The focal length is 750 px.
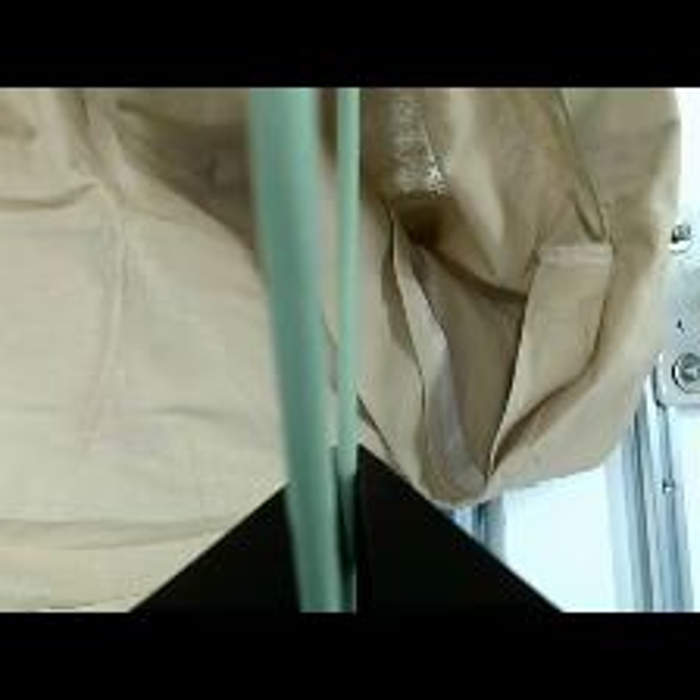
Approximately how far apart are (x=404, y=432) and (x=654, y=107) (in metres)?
0.165

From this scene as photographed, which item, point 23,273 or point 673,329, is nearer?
point 23,273

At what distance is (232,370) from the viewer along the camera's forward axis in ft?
0.975

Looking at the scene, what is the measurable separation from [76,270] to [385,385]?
0.439ft

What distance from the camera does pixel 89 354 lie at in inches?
11.25

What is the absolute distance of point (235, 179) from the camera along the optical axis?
0.315 m

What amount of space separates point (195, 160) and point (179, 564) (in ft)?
0.533

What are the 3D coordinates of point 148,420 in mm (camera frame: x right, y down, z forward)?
(-69, 22, 289)

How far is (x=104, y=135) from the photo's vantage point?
298 mm

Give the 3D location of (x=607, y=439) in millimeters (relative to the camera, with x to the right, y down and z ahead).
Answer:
(129, 35, 345)

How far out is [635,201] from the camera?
31.1 centimetres

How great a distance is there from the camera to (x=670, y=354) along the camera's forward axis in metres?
0.387

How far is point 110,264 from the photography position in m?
0.291

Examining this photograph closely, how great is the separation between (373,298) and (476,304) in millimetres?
51

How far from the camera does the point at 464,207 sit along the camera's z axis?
331 millimetres

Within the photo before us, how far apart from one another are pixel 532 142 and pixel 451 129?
0.114 feet

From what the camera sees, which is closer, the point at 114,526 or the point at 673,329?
the point at 114,526

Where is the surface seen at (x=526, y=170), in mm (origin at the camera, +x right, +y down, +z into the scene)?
(85, -82, 321)

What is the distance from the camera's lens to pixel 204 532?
0.294 m

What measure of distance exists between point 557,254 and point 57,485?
228 millimetres
